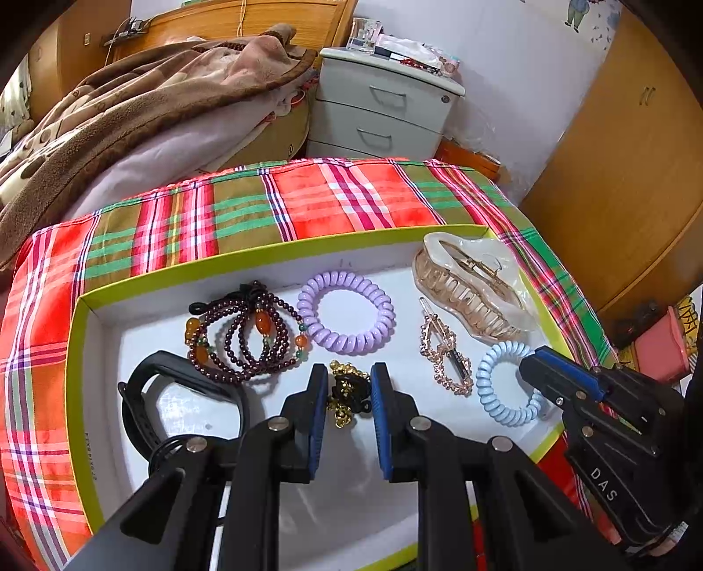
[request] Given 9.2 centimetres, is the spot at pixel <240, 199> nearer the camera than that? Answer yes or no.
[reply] no
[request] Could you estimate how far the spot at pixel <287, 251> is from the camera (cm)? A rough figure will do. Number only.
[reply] 13
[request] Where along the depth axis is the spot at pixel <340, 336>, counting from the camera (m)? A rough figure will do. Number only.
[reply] 0.14
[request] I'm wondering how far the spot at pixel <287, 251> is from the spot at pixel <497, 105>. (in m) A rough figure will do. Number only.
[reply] 1.24
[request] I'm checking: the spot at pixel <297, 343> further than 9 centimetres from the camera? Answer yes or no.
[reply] yes
